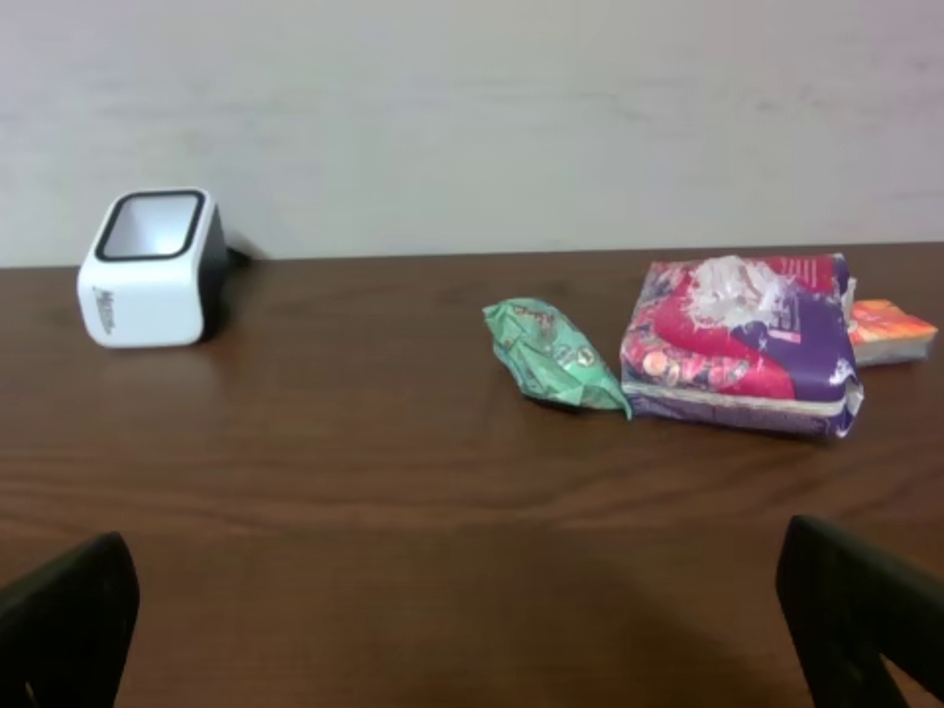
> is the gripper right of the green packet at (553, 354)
no
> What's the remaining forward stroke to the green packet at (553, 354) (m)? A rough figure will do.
Only counting the approach direction, the green packet at (553, 354) is forward of the fingertip plane by 0.29 m.
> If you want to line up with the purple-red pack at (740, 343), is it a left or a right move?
The purple-red pack at (740, 343) is positioned to the gripper's right.
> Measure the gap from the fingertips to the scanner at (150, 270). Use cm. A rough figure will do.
The scanner at (150, 270) sits 42 cm from the gripper's fingertips.
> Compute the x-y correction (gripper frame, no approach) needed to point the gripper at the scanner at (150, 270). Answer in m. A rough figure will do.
Aligning the claw with the scanner at (150, 270) in gripper coordinates takes 0.21 m to the left and 0.06 m down.
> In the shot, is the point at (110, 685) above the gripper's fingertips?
No.
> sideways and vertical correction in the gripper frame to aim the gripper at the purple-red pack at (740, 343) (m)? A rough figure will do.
To center the purple-red pack at (740, 343) on the tool axis, the gripper moves 0.17 m to the right and 0.07 m down.
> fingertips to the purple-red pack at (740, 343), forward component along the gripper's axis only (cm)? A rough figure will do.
The purple-red pack at (740, 343) lies ahead of the gripper tips, along the gripper axis, by 26 cm.
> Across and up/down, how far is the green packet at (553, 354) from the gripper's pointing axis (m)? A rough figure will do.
The alignment correction needed for the green packet at (553, 354) in the gripper's frame is 0.07 m to the right and 0.09 m down.
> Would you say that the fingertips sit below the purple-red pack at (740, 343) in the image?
Yes.
